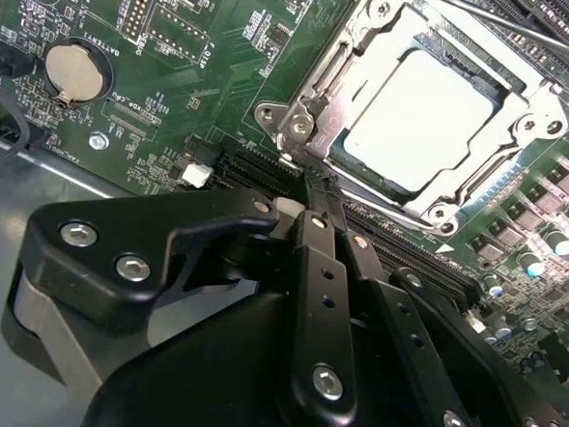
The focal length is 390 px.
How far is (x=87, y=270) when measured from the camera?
0.07 m

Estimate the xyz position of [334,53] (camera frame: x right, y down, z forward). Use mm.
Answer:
(17, -54, 129)

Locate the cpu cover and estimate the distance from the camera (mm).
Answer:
[317,95], 136 mm

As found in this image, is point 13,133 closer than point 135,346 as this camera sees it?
No

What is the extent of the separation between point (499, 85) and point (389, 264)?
0.09m

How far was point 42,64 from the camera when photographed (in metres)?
0.14

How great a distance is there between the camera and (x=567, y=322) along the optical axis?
0.657 feet

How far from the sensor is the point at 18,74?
0.14 metres

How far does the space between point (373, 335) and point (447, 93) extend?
0.293ft

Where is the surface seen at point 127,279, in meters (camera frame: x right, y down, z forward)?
(-0.028, 0.012, 0.067)

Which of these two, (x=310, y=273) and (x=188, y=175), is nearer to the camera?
(x=310, y=273)

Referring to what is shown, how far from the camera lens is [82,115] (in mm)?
151

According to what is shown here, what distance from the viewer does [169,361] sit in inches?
2.39

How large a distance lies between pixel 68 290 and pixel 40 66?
11.4 centimetres

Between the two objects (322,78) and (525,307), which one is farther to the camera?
(525,307)

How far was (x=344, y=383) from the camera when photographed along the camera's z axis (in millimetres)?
64

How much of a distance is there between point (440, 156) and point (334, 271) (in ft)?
0.26

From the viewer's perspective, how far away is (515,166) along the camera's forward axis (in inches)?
6.05
